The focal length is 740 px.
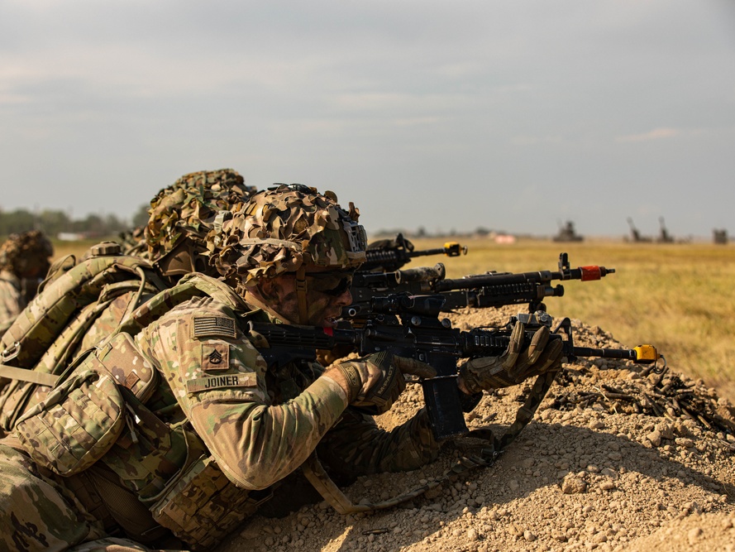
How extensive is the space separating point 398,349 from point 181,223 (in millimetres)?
2467

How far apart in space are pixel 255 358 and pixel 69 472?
1.12m

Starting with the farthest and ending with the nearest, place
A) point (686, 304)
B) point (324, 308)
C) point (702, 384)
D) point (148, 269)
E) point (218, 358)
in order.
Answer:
point (686, 304)
point (702, 384)
point (148, 269)
point (324, 308)
point (218, 358)

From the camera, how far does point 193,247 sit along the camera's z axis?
5968 mm

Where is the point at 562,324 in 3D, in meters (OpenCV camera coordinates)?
(1.22, 0.31, 4.68)

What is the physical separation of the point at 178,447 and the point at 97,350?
2.40ft

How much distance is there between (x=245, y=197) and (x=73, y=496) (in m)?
3.26

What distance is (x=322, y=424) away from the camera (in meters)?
3.69

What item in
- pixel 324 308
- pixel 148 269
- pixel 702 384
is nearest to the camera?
pixel 324 308

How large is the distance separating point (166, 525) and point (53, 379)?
1.68 m

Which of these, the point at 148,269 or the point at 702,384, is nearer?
the point at 148,269

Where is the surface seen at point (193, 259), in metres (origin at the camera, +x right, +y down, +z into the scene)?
(-1.40, -0.13, 5.95)

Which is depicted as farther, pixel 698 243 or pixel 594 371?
pixel 698 243

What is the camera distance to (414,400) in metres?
6.07

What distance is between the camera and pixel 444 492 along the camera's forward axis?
4477 millimetres

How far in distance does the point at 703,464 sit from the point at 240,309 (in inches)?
125

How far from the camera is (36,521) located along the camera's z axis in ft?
12.0

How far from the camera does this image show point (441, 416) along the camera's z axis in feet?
14.5

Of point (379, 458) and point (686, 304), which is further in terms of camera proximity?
point (686, 304)

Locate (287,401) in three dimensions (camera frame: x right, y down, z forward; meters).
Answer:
(-0.42, 0.65, 3.87)

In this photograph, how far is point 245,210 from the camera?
4.26 metres

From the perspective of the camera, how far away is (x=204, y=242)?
19.2 ft

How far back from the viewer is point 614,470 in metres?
4.43
